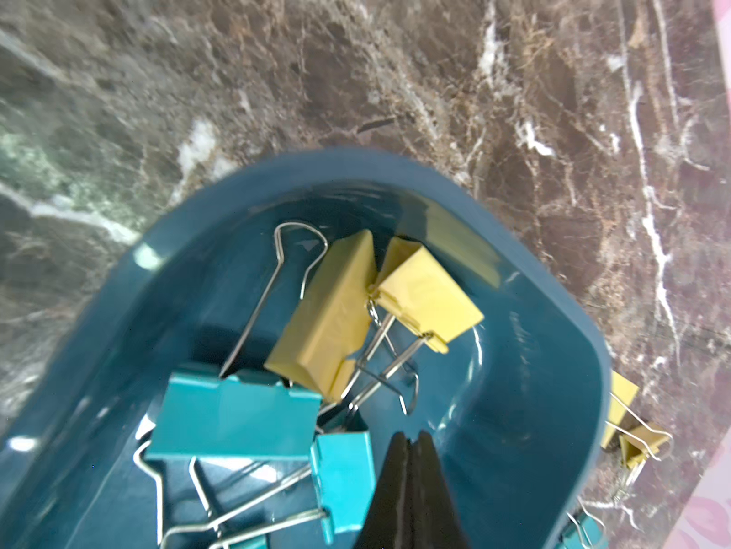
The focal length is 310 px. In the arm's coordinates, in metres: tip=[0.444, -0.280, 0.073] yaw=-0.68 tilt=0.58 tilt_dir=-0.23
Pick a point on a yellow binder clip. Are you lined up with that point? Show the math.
Yellow binder clip: at (328, 326)
Where the gripper would land: (355, 373)
Error right in the image ≈ -0.017 m
Error up in the image ≈ 0.032 m
Image right, in the arm's axes = (cos(yaw), sin(yaw)) = (cos(-0.68), sin(-0.68)) = (0.778, -0.629)
Image up, in the arm's axes = (-sin(yaw), cos(yaw)) = (0.629, 0.778)
Move = error right × image right + error up × image up = -0.017 × (0.778, -0.629) + 0.032 × (0.629, 0.778) = (0.007, 0.036) m
Target = tip + move = (0.444, -0.280) + (0.007, 0.036) = (0.451, -0.244) m
Distance to move = √(0.007² + 0.036²) = 0.037 m
Lined up (within 0.02 m)? 0.037 ≥ 0.02, so no
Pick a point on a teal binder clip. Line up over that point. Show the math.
Teal binder clip: at (240, 416)
Where the gripper would land: (355, 373)
Error right in the image ≈ -0.046 m
Error up in the image ≈ 0.006 m (measured in the arm's xy plane; from this camera angle, the point appears below the landing spot)
Image right, in the arm's axes = (cos(yaw), sin(yaw)) = (cos(-0.68), sin(-0.68)) = (0.778, -0.629)
Image up, in the arm's axes = (-sin(yaw), cos(yaw)) = (0.629, 0.778)
Move = error right × image right + error up × image up = -0.046 × (0.778, -0.629) + 0.006 × (0.629, 0.778) = (-0.032, 0.034) m
Target = tip + move = (0.444, -0.280) + (-0.032, 0.034) = (0.412, -0.246) m
Distance to move = √((-0.032)² + 0.034²) = 0.047 m
Lined up already (within 0.02 m)? 0.047 ≥ 0.02, so no
